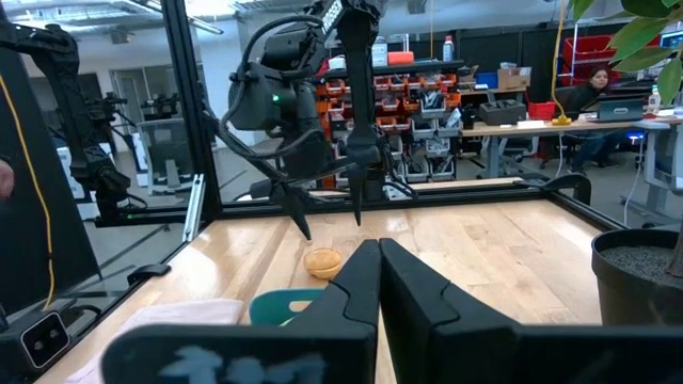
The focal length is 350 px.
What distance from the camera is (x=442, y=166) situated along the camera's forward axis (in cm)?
236.1

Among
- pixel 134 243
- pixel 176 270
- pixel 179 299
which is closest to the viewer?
pixel 179 299

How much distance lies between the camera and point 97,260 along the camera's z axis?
2564 mm

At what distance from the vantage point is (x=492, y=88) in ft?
12.371

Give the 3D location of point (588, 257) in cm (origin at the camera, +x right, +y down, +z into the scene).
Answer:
(34.7, 8.9, 48.6)

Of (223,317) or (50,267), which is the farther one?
(50,267)

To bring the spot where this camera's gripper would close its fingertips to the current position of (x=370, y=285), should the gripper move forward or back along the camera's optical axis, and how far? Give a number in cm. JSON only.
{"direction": "back", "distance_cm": 3.6}

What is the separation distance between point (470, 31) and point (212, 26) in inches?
123.55

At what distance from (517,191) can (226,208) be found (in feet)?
2.104

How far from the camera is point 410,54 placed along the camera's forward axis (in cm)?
223.6

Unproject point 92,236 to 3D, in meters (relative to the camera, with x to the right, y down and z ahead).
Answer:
(-2.211, 0.368, 3.018)

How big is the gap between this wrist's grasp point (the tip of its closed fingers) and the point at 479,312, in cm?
5.0

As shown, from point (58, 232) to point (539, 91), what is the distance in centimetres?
455.6

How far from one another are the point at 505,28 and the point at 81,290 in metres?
4.756

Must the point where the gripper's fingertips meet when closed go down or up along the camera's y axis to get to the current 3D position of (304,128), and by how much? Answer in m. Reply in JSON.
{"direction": "up", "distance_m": 0.104}

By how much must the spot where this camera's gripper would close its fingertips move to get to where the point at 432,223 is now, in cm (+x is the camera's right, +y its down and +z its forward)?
(15.9, 3.6, 54.6)

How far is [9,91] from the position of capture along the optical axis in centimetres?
199.9

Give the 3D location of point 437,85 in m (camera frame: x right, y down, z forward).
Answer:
(0.594, -0.690, 2.191)

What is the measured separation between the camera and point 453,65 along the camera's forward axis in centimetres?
216.4

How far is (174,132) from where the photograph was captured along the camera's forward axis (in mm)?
3224

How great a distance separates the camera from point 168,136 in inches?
127.99

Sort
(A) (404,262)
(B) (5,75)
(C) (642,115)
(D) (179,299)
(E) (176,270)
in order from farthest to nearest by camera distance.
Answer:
1. (C) (642,115)
2. (B) (5,75)
3. (E) (176,270)
4. (D) (179,299)
5. (A) (404,262)

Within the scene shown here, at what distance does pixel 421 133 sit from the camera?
2.254m

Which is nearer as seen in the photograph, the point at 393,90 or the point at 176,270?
the point at 176,270

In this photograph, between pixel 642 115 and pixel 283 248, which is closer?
pixel 283 248

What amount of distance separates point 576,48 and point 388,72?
260.9 cm

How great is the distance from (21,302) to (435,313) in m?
2.746
